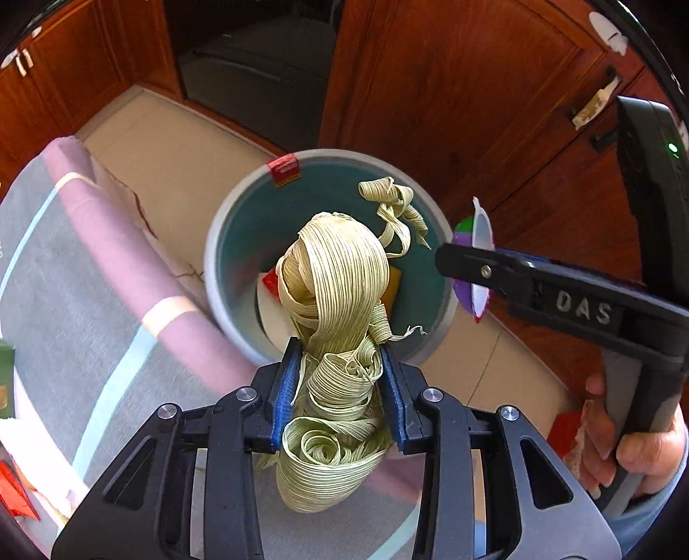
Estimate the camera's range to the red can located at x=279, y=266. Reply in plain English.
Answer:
The camera can't see the red can from here.
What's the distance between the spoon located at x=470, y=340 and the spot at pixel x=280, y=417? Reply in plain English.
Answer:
I don't see the spoon anywhere in the frame.
